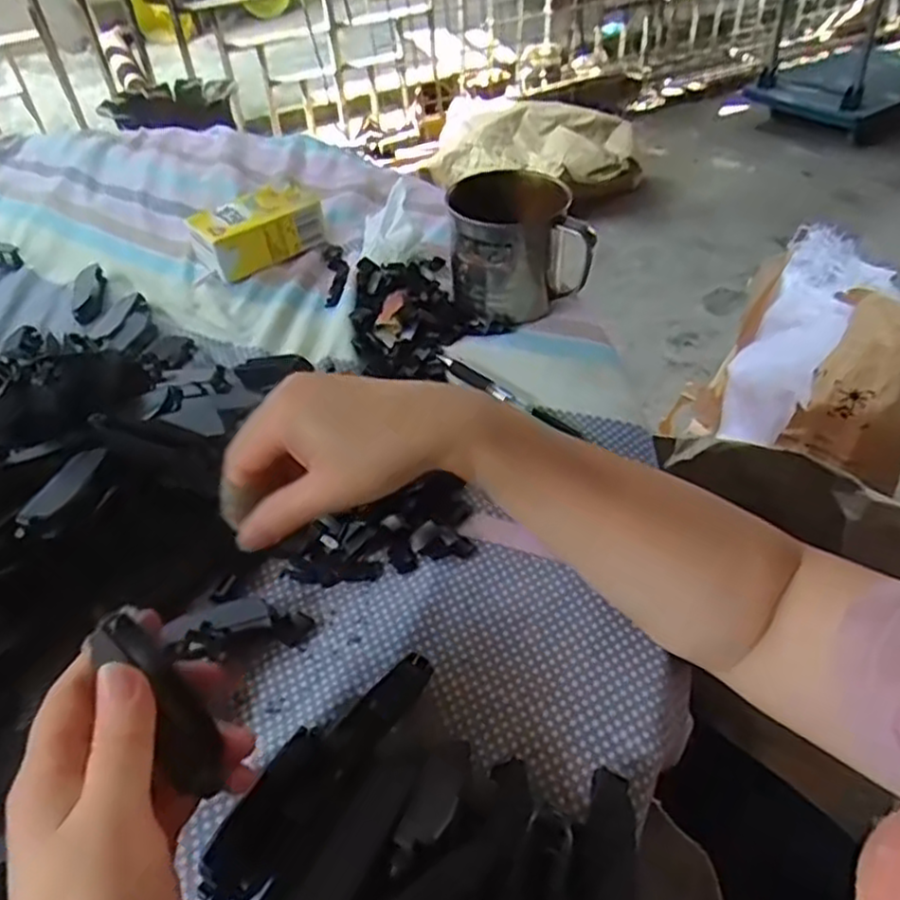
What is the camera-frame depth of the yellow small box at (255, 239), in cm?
64.1
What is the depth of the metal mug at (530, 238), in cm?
55.2
